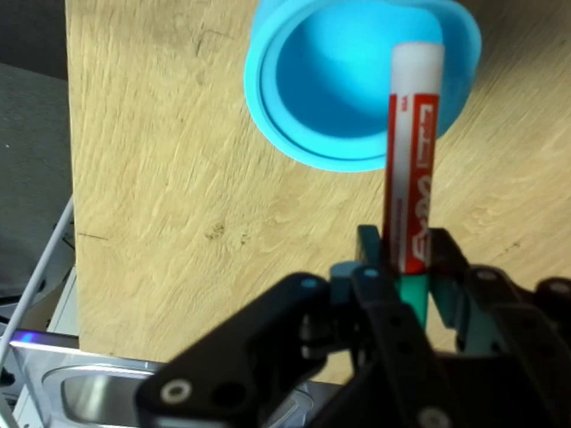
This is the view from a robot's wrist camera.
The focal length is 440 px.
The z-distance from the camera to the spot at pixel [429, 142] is 0.138 m.
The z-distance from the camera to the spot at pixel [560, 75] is 0.260 m.
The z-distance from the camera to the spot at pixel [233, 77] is 0.270 m.
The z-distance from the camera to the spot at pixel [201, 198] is 0.356 m.
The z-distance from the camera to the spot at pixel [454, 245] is 0.146 m.
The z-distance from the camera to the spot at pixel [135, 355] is 0.604 m.
